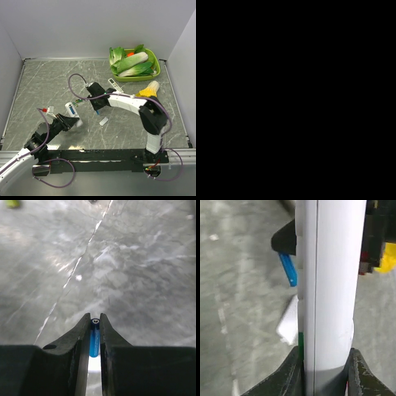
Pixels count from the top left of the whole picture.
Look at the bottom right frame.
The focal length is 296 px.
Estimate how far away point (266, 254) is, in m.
0.325
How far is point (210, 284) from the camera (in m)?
0.250
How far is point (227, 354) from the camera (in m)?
0.251
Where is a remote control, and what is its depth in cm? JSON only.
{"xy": [327, 250], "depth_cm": 8.2}
